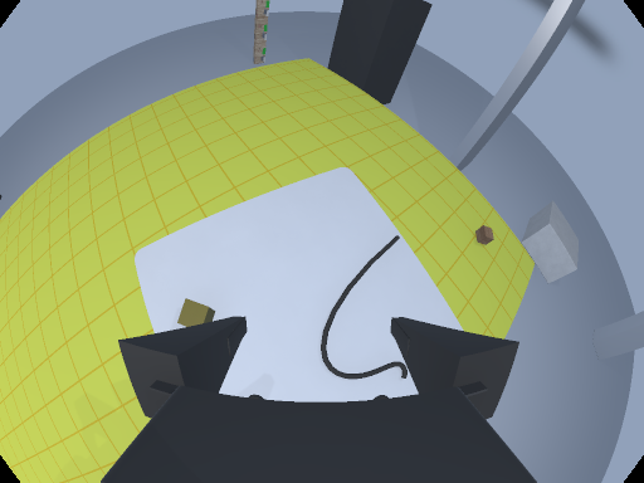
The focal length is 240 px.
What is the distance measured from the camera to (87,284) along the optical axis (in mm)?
199

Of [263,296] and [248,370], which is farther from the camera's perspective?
[263,296]

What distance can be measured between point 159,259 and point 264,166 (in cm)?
18.9

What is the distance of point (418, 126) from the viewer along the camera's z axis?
1.60 m

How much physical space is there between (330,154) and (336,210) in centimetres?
10.7

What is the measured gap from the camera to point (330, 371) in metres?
0.22

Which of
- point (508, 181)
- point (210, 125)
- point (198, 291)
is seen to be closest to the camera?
point (198, 291)

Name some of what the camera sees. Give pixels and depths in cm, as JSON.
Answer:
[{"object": "cube", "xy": [484, 235], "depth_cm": 31.7}, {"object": "block", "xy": [195, 313], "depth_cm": 19.7}]

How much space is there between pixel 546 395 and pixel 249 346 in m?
1.83

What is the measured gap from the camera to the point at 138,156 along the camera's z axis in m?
0.30

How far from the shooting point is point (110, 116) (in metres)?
1.18

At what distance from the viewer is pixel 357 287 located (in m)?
0.27

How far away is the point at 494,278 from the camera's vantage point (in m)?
0.31

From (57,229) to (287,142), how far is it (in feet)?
1.36

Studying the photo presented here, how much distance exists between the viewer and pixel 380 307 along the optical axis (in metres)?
0.26

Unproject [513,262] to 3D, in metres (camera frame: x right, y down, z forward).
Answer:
(0.344, 0.037, 0.334)

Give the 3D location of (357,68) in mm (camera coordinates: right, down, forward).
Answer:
(232, -1119, 1264)

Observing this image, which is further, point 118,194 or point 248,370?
point 118,194
